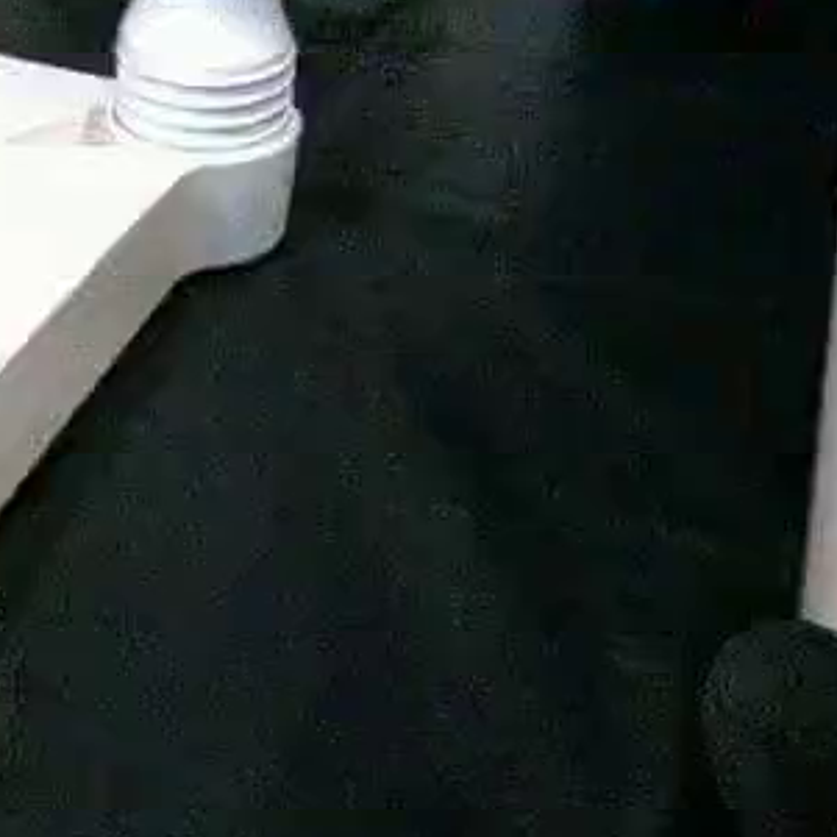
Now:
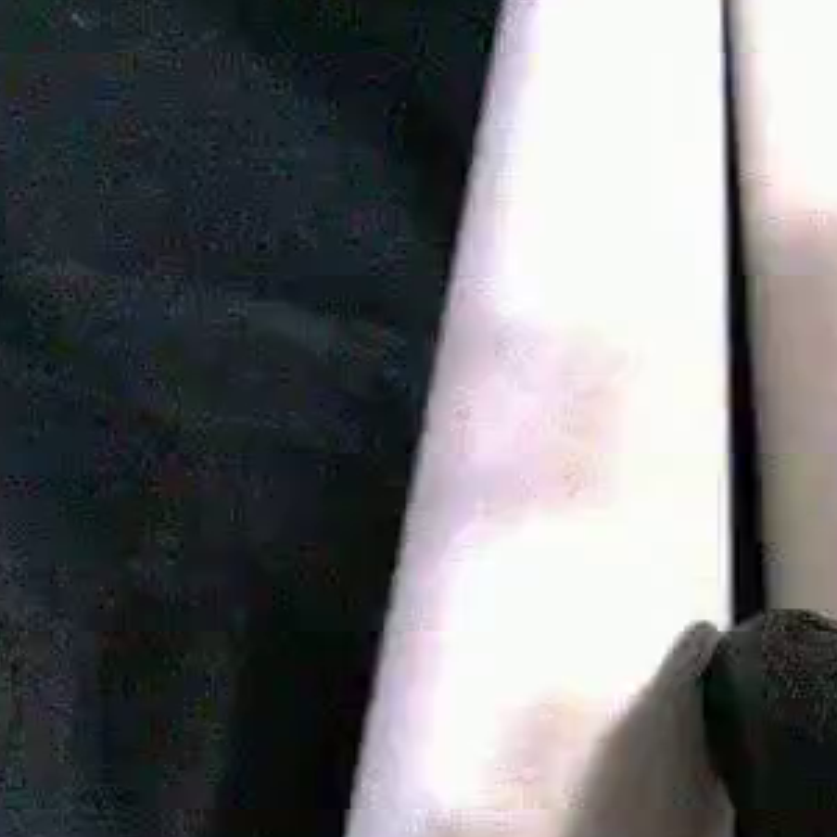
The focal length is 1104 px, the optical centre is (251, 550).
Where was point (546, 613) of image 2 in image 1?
out of view
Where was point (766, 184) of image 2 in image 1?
out of view
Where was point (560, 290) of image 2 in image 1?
out of view
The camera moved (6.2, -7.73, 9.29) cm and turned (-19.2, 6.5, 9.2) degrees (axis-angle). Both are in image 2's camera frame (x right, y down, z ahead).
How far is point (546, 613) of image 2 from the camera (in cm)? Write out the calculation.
Same point in image 1: out of view, so can't triangulate
Depth by eye ≈ 10.1 cm
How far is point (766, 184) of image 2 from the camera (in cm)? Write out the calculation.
Same point in image 1: out of view, so can't triangulate
Depth by eye ≈ 14.0 cm
